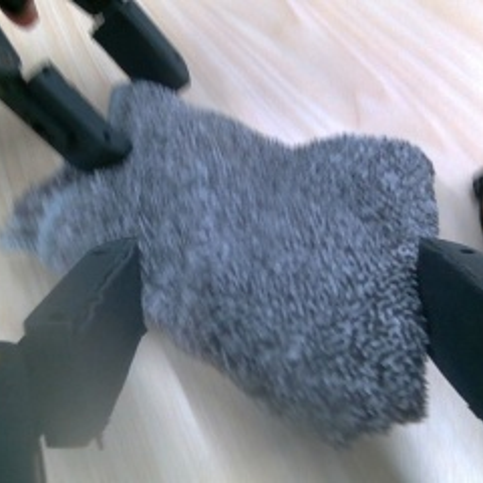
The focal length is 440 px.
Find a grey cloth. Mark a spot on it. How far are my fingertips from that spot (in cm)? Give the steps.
Where the fingertips would meet: pixel (273, 266), depth ≈ 11.2 cm
Grey cloth: pixel (278, 228), depth ≈ 12.2 cm
Forward = object depth − fingertip depth = 12.2 − 11.2 = 1.0 cm
Right of the fingertips ≈ 0.2 cm
Down from the fingertips ≈ -1.0 cm
Total distance = √(forward² + right² + down²) = √(1.0² + 0.2² + (-1.0)²) = 1.4 cm
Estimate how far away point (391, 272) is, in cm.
9.7
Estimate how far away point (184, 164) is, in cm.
15.1
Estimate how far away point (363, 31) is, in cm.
23.2
